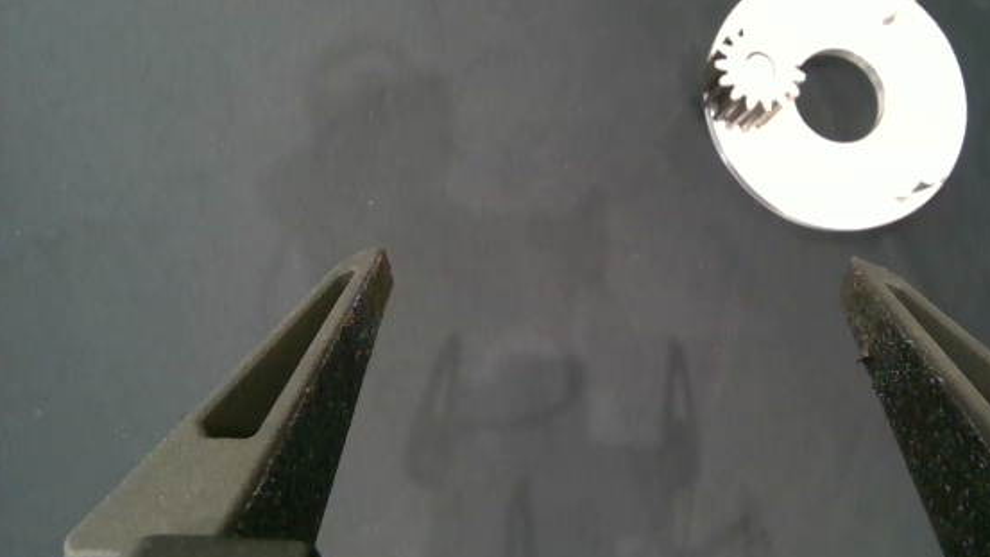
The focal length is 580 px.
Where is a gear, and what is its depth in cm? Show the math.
Pixel: (752, 83)
Endpoints: (710, 61), (780, 108)
Span in the image = √((780 − 710)² + (108 − 61)²) = 84 px
Real span ≈ 3.9 cm
Distance from the camera = focal length × real span ÷ span in the image = 580 × 3.9 ÷ 84 = 26.9 cm
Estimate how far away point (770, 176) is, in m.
0.289
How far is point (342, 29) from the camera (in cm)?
27.8
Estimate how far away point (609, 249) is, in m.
0.280
